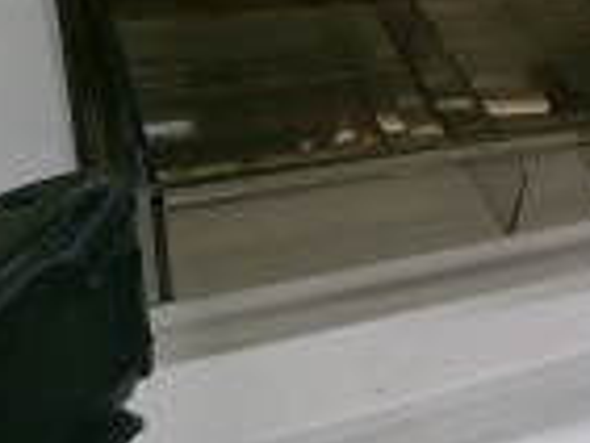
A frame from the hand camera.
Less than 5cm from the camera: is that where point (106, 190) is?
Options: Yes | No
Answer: No
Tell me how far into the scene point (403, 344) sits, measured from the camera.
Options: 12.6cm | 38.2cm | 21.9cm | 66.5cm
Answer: 21.9cm
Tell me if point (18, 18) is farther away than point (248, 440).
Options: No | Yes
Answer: Yes
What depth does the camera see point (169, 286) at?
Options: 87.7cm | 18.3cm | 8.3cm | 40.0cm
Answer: 18.3cm
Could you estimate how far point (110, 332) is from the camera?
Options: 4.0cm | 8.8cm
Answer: 8.8cm
